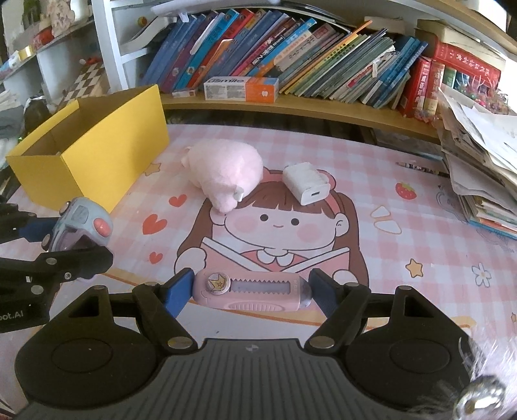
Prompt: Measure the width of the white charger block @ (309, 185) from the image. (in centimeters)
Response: 5.9 cm

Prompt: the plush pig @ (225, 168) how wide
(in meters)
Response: 0.075 m

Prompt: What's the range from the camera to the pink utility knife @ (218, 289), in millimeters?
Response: 129 mm

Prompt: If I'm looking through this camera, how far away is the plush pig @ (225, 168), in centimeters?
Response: 25.6 cm

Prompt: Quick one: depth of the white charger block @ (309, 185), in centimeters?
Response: 28.8 cm

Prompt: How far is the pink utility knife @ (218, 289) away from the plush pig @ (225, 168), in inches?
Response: 6.2 in

